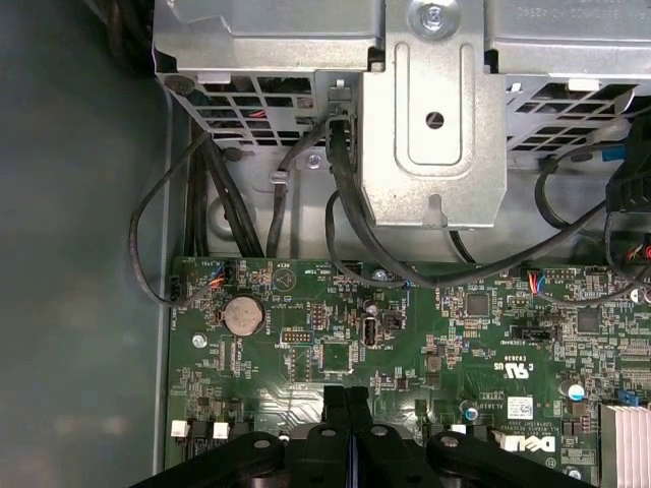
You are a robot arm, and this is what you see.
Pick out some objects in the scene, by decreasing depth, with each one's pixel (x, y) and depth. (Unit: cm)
- silver screw: [313, 162]; 22.9 cm
- black cable: [241, 209]; 22.5 cm
- black cable: [238, 232]; 22.5 cm
- black cable: [331, 231]; 22.4 cm
- black cable: [455, 236]; 21.7 cm
- green circuit board: [259, 350]; 21.2 cm
- silver screw: [378, 275]; 21.2 cm
- silver screw: [198, 340]; 21.1 cm
- black cable: [614, 265]; 20.2 cm
- cylindrical capacitor: [468, 410]; 20.1 cm
- cylindrical capacitor: [370, 307]; 20.1 cm
- black cable: [309, 139]; 20.0 cm
- black cable: [338, 154]; 14.9 cm
- silver screw: [452, 442]; 10.7 cm

